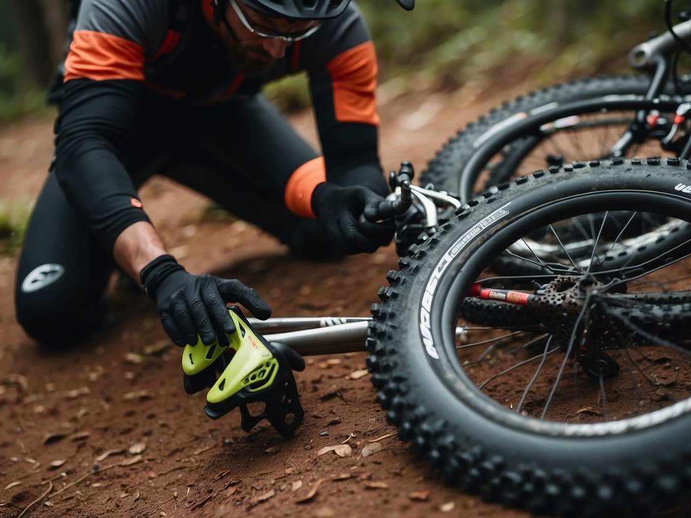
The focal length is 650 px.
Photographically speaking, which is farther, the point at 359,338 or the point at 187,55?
the point at 187,55

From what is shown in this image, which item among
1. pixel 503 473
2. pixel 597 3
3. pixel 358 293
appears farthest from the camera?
pixel 597 3

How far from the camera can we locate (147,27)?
2.75 metres

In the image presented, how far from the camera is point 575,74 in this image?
6100 mm

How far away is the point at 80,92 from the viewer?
2.74 metres

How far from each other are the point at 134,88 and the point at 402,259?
147 cm

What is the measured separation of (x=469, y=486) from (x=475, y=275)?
0.68 metres

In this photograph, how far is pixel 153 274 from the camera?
2417 mm

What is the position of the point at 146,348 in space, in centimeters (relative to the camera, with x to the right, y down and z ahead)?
(-108, 49, 353)

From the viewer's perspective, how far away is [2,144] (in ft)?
31.6

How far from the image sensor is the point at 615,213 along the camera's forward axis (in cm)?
296

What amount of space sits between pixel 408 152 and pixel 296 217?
1.78 meters

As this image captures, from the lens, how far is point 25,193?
6785mm

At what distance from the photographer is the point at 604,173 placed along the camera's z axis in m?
2.13

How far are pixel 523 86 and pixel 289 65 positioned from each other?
3853mm

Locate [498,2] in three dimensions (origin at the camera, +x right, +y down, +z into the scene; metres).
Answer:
(2.72, -4.56, 11.61)

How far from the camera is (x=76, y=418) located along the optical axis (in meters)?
3.06

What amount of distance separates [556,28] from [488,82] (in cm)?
93

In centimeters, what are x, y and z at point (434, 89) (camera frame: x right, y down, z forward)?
(100, -192, 737)

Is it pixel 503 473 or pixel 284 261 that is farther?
pixel 284 261

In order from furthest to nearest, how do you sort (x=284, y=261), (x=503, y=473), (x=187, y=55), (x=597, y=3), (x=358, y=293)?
1. (x=597, y=3)
2. (x=284, y=261)
3. (x=358, y=293)
4. (x=187, y=55)
5. (x=503, y=473)

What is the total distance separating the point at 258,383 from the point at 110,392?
4.74 ft

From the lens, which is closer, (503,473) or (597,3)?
(503,473)
